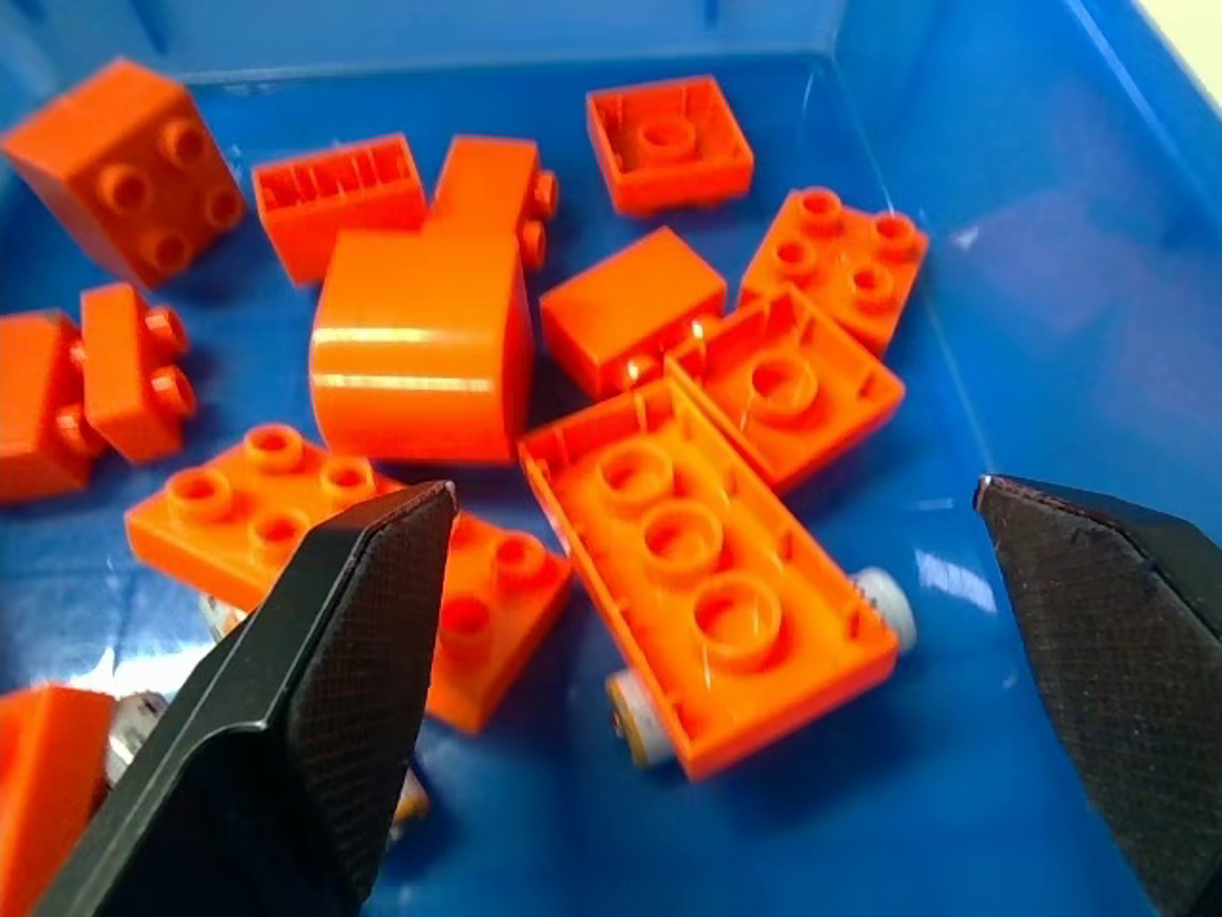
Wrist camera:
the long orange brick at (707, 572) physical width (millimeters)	31
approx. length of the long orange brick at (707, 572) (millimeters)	59
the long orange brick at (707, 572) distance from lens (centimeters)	11.1
